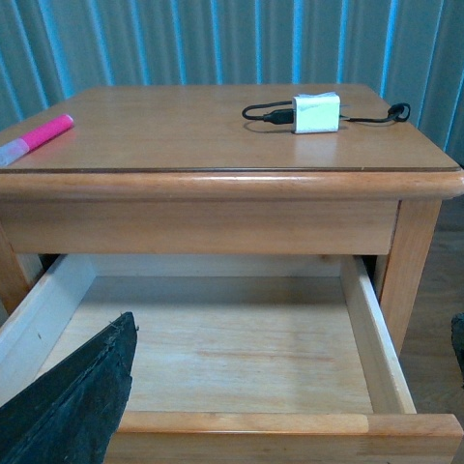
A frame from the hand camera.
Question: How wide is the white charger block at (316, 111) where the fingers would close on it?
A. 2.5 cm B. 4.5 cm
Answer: B. 4.5 cm

